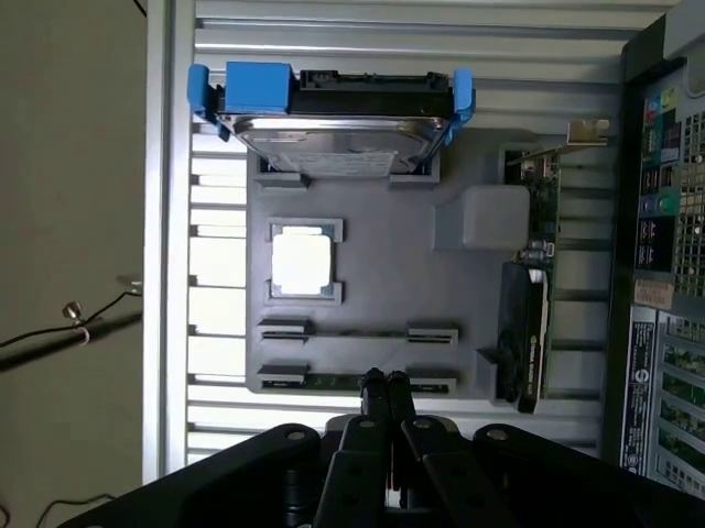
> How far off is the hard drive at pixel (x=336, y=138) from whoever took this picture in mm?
Depth: 198 millimetres.
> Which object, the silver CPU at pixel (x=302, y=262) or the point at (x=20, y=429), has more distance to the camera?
The point at (x=20, y=429) lies farther out.
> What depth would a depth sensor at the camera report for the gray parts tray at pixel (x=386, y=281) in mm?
About 329 millimetres.
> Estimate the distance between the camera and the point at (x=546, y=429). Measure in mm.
I'd estimate 335 millimetres.
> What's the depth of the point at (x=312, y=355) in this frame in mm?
333 millimetres.
